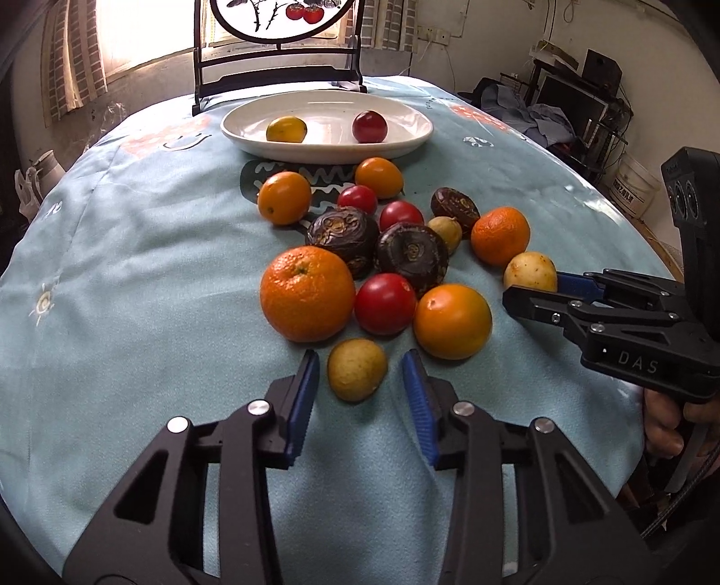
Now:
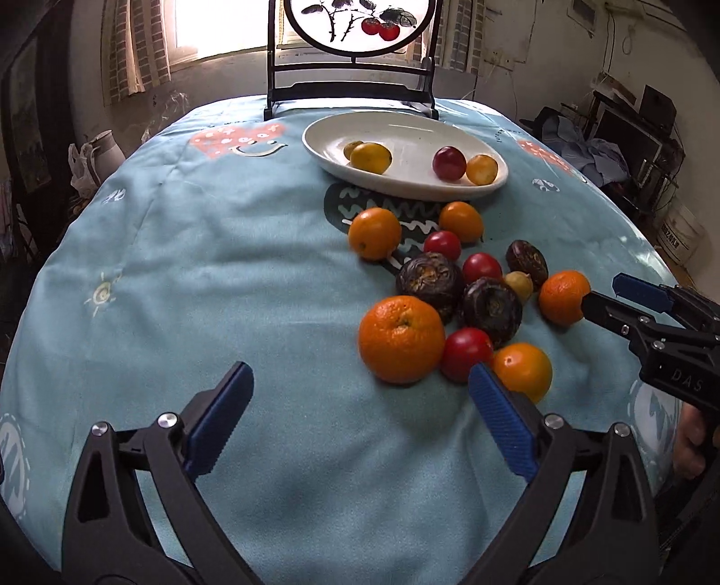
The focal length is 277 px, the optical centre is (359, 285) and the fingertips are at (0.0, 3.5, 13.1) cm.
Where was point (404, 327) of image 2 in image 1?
[299, 275]
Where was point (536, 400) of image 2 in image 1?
[474, 346]
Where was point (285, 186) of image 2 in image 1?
[204, 171]
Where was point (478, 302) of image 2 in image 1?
[393, 247]
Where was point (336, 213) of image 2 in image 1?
[251, 188]
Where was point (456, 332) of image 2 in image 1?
[370, 280]
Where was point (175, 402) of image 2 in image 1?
[103, 391]
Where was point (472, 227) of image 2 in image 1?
[390, 181]
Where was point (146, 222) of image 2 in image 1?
[79, 228]
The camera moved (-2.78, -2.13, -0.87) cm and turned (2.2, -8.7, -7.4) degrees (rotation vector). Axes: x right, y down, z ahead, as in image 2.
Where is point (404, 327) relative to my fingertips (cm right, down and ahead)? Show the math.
Same point in image 1: (299, 275)
Lens distortion: small
Without the rotation = (299, 275) rotated by (-2.2, 8.7, 7.4) degrees = (343, 281)
Shift in x = 343 - 404 = -61 px
Pixels from centre = 343 - 359 = -16 px
Depth = (focal length · move right - pixels from centre · move ahead) / shift = (277 · (-2.78) - (-16) · (-0.87)) / (-61) = (-770.06 - 13.92) / (-61) = -783.98 / (-61) = 12.9 cm
Right of the camera = (x - centre x) · depth / focal length = (404 - 359) · 12.9 / 277 = 2.1 cm
Down from the camera = (y - centre y) · depth / focal length = (327 - 285) · 12.9 / 277 = 2.0 cm
Offset = (right, down, depth) - fingertips = (2.1, 2.0, 12.9) - (0.0, 3.5, 13.1) = (2.1, -1.5, -0.2) cm
Between the fingers? maybe
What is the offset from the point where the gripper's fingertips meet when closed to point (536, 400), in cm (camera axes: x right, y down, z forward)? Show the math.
Same point in image 1: (474, 346)
Lens distortion: too large to triangulate
Depth by eye ≈ 11.8 cm
Right of the camera ≈ 9.5 cm
Down from the camera ≈ 6.2 cm
Offset = (right, down, depth) - fingertips = (9.5, 6.2, 11.8) - (0.0, 3.5, 13.1) = (9.5, 2.7, -1.3) cm
Between the fingers? no
